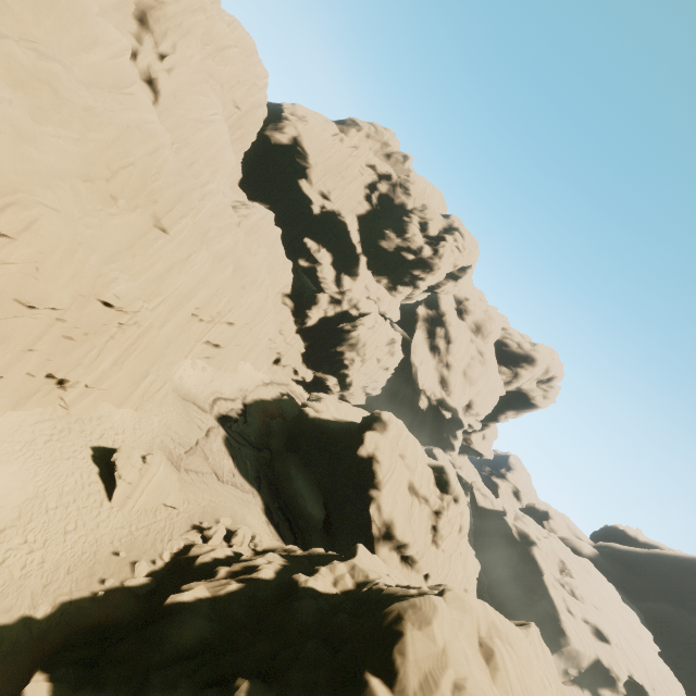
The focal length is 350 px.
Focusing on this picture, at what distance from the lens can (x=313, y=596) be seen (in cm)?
1433

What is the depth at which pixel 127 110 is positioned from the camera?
2048cm

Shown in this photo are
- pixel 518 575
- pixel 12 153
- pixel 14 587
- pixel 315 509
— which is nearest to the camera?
pixel 12 153

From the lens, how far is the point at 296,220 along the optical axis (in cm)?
5366

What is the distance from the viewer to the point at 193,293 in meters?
26.2

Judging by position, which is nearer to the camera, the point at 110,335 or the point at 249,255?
the point at 110,335

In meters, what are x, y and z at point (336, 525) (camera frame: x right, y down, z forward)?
(-0.97, 15.10, 29.56)

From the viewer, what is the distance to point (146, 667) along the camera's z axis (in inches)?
416

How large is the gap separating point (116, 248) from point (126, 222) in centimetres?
234

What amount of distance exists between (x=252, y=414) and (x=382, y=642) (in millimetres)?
27708

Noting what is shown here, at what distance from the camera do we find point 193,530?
19.3m

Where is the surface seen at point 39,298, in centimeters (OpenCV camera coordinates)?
(-1242, -199, 1402)

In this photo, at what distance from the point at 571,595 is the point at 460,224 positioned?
59547mm

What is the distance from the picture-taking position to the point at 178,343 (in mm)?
30203

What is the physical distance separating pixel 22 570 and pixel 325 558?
13300 mm

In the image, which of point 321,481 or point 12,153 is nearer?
point 12,153

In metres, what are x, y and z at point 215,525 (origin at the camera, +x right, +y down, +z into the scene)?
(-7.44, 10.01, 19.59)

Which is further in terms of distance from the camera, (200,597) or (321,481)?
(321,481)

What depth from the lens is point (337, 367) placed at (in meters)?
56.3

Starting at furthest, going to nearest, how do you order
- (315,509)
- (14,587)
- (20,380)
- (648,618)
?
(648,618) > (315,509) > (20,380) > (14,587)

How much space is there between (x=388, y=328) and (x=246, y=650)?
4857 cm

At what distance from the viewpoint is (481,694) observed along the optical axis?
10.0m

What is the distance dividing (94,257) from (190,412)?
14238 millimetres
